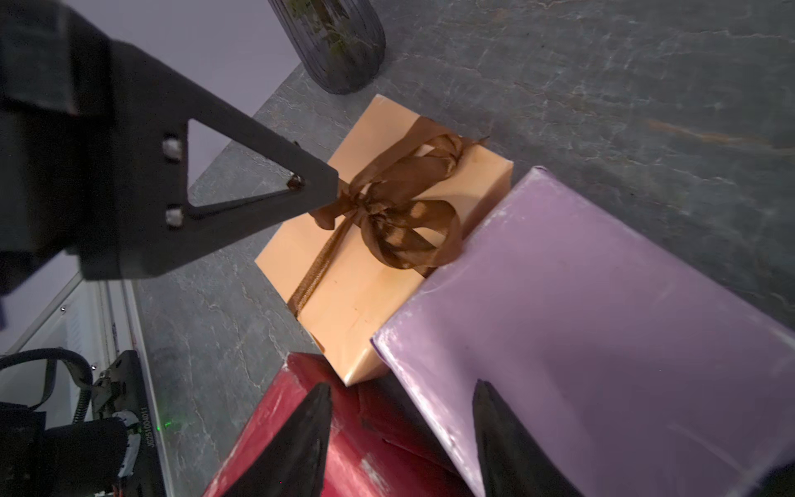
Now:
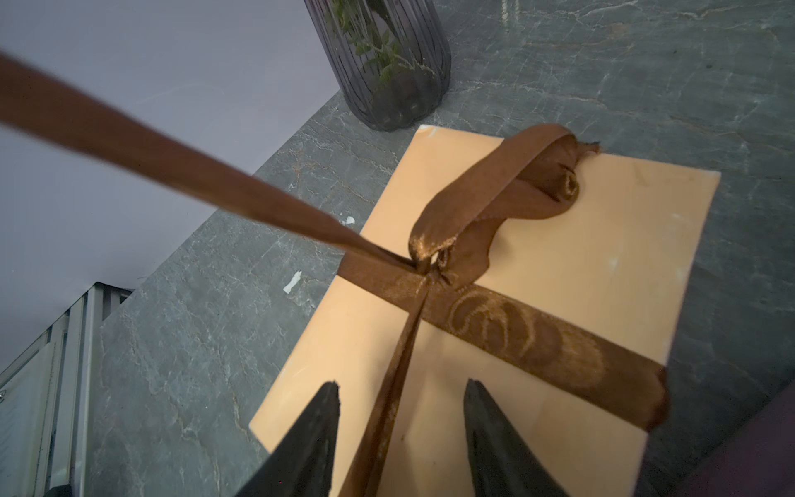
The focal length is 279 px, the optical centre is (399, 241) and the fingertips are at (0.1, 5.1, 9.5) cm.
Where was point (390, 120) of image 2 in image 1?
[341, 86]
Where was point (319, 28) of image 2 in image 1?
[280, 16]
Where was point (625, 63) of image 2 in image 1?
[498, 41]
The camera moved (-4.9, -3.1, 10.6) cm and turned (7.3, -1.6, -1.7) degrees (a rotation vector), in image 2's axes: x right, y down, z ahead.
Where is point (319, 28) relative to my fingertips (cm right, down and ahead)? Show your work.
In image 1: (280, 16)
Lens distortion: small, but non-square pixels can throw off triangulation
Estimated depth ~ 21.0 cm
Right of the camera ~ -6.1 cm
Down from the camera ~ -15.0 cm
From the fingertips = (right, down, depth) - fingertips = (-6.1, -15.0, 21.0) - (0.1, 5.1, 9.5) = (-6.2, -20.1, 11.5) cm
Would closing now pinch that exact spot? no
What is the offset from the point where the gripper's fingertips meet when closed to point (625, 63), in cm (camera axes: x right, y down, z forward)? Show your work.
In image 1: (498, 41)
Lens distortion: small
With the camera's turn undone = (498, 41) rotated by (-7.3, 1.6, 1.7) degrees = (504, 92)
Disparity in x = 504 - 625 = -121 px
Pixels from centre = 504 - 399 = 105 px
Depth = (focal length * move right - pixels from centre * move ahead) / disparity = (279 * (-4.9) - 105 * 10.6) / (-121) = (-1367.1 - 1113) / (-121) = -2480.1 / (-121) = 20.5 cm
Right of the camera ~ 16.7 cm
Down from the camera ~ -12.2 cm
From the fingertips = (right, down, depth) - fingertips = (16.7, -12.2, 20.5) - (0.1, 5.1, 9.5) = (16.6, -17.3, 11.0) cm
Would closing now pinch that exact spot? no
